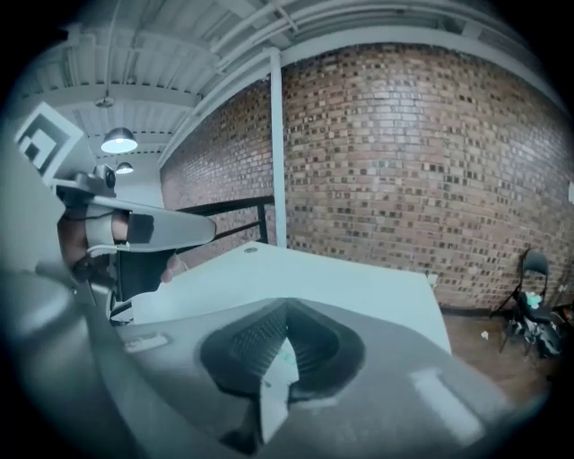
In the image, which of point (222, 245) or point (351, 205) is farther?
point (222, 245)

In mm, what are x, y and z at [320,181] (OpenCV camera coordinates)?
(239, -367, 996)

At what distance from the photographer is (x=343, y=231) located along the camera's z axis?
3.289 ft

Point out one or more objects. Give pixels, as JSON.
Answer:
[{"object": "pack", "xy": [276, 387]}]

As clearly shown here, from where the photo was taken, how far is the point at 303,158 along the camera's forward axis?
1009 mm

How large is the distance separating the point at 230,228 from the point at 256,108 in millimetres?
1405

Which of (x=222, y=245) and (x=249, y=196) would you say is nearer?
(x=249, y=196)

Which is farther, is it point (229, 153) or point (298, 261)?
point (229, 153)

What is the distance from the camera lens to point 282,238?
1.294 metres

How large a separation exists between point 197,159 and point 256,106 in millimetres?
1276

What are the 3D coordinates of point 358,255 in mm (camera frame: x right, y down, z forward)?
(539, 210, 988)

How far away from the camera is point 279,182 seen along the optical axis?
45.39 inches

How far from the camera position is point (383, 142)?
70.8cm

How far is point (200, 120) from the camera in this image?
1.532m

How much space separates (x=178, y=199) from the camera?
7.851 feet

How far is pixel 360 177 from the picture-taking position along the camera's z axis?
849 mm

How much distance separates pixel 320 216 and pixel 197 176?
78.40 inches

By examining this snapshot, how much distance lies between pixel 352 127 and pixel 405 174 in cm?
48.3
